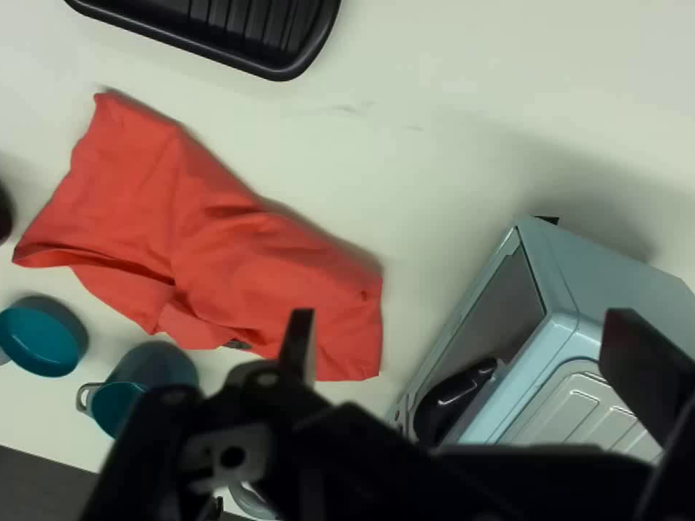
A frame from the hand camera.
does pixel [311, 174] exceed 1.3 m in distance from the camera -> no
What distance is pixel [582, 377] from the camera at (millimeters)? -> About 395 mm from the camera.
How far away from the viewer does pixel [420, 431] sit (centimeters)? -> The depth is 50.0 cm.
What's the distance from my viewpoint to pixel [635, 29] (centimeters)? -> Its depth is about 45.7 cm.
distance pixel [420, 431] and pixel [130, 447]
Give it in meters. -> Somewhere around 0.439 m.
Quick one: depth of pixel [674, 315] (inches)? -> 17.2 in, roughly.
